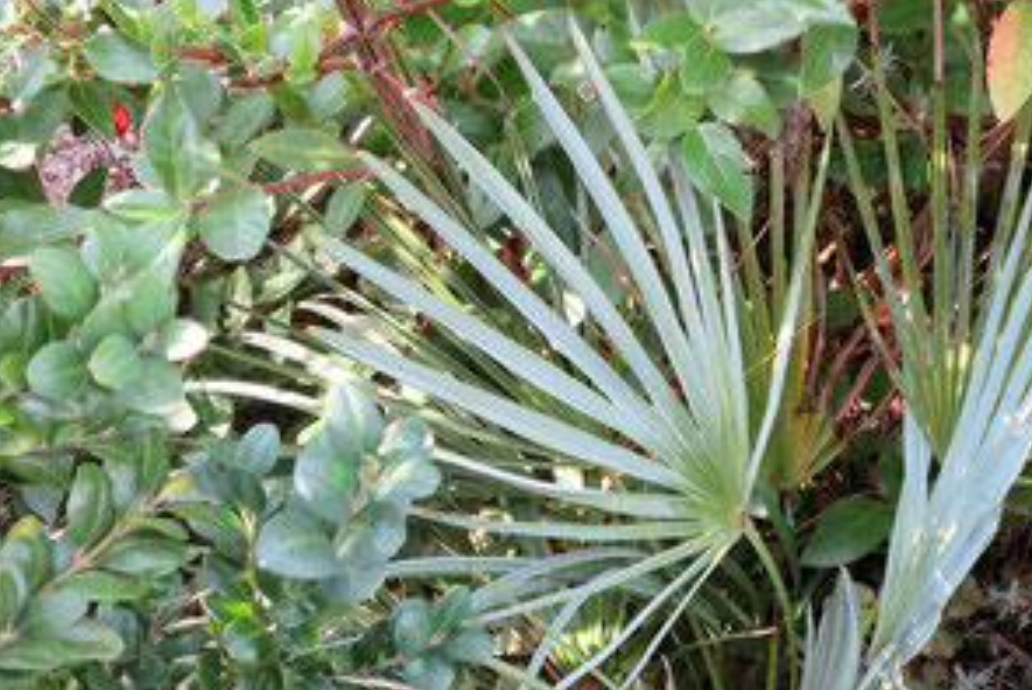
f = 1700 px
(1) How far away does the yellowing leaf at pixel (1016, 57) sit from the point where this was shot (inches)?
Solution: roughly 30.8 in
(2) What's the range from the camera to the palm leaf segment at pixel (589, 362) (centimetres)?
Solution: roughly 76.3 cm
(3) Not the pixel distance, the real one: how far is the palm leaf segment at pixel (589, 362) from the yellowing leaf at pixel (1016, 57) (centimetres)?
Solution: roughly 24.1 cm
